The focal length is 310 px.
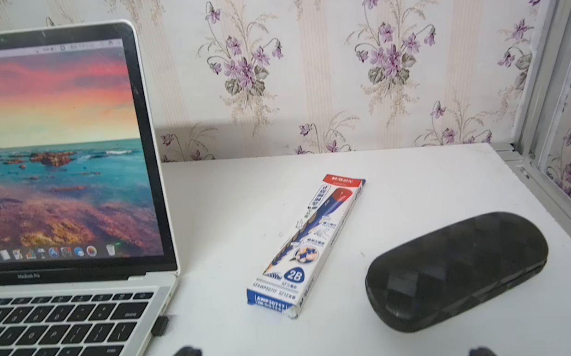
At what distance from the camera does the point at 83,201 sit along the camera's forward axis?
304 millimetres

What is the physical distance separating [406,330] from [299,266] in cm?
10.1

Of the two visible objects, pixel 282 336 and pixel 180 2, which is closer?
pixel 282 336

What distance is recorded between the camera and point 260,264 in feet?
0.99

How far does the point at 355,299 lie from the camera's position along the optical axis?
252 mm

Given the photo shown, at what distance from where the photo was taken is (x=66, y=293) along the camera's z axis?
306 mm

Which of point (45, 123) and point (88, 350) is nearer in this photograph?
point (88, 350)

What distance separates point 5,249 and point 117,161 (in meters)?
0.15

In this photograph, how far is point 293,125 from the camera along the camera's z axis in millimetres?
500

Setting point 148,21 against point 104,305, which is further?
point 148,21

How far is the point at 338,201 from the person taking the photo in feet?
1.11

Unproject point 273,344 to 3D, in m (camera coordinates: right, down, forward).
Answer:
(-0.007, 0.117, 0.233)

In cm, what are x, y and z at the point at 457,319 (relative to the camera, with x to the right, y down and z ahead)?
(13.2, 10.1, 21.8)

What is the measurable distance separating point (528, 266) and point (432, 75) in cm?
30.1

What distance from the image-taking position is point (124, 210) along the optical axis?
299mm

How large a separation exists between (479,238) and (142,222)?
0.955ft

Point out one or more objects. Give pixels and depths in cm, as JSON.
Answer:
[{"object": "laptop", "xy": [2, 343], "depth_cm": 27.4}]

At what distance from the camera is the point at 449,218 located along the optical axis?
30.8 centimetres
